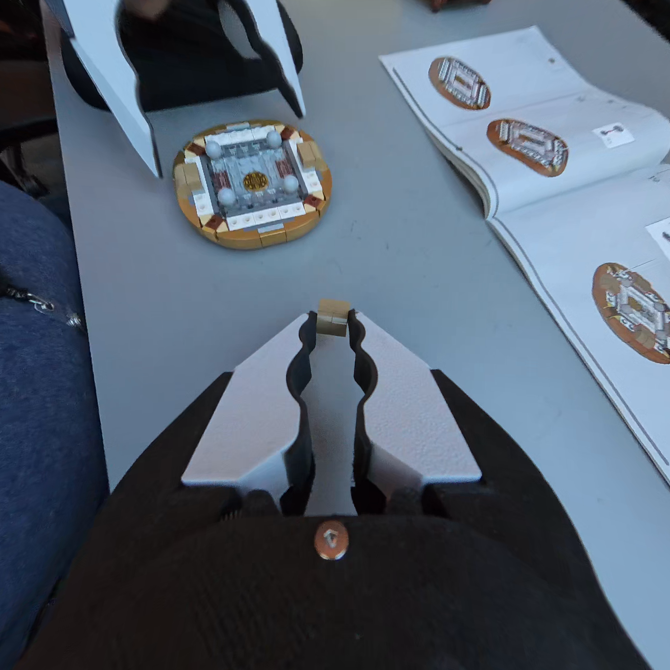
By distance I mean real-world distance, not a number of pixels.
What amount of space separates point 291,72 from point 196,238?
0.426 feet

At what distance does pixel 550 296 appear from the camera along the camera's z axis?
0.632 ft

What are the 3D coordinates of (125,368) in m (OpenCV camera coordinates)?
(-0.118, 0.019, 0.163)

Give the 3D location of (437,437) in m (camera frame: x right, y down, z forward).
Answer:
(0.026, 0.026, 0.072)

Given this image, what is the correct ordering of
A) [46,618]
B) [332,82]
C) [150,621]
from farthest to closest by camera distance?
[332,82] → [46,618] → [150,621]

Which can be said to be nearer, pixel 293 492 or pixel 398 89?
pixel 293 492

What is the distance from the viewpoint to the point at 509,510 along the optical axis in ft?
0.188

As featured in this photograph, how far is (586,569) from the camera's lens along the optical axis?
4.9cm

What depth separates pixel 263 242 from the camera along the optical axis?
0.182 metres

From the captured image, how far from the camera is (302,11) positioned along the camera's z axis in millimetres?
285

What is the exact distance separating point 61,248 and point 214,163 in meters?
0.113

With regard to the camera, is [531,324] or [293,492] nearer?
[293,492]

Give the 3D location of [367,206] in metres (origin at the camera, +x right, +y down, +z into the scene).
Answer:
(0.023, -0.094, 0.211)

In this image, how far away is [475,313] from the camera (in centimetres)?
18.7

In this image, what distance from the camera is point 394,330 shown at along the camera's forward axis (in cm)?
18.1

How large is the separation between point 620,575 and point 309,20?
47.4 centimetres

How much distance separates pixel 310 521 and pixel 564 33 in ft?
1.582

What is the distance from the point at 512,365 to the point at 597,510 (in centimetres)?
8.5

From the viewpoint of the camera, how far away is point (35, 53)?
1.031 meters

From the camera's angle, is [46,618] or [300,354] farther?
[46,618]

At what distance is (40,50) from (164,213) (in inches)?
60.65

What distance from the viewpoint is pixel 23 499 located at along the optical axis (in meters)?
0.138

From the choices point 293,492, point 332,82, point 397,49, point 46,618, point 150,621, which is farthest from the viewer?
point 397,49
